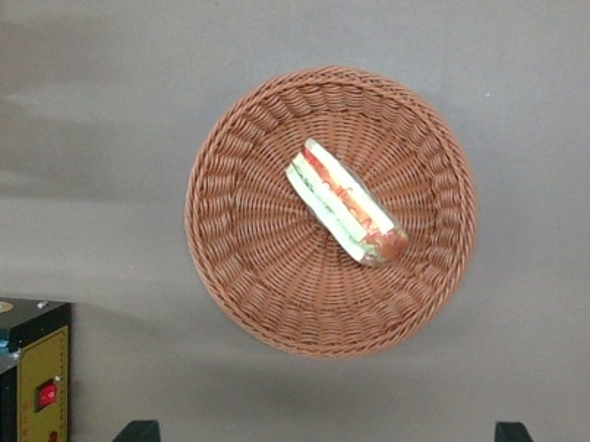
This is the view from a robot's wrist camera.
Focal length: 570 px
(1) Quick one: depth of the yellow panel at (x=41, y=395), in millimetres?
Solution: 567 mm
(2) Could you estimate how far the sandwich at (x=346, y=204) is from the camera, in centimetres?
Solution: 52.3 cm
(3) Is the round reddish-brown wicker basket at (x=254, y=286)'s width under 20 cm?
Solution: no
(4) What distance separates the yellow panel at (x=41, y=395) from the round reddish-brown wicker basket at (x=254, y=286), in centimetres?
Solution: 23.6 cm
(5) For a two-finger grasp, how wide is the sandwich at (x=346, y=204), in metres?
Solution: 0.050 m
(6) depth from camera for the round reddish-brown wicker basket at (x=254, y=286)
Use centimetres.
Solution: 61.3 cm
